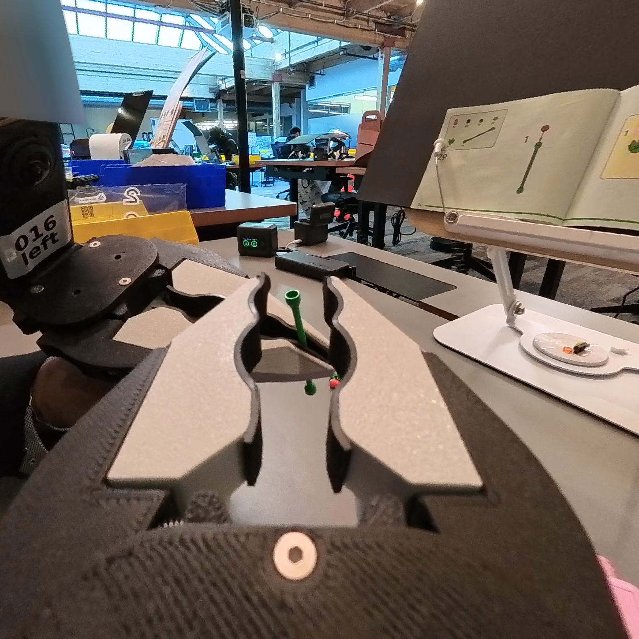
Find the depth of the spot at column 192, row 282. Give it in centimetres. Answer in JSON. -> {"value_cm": 18.3}
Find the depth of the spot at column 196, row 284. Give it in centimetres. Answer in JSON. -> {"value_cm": 18.2}
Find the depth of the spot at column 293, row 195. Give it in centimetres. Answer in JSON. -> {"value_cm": 347.0}
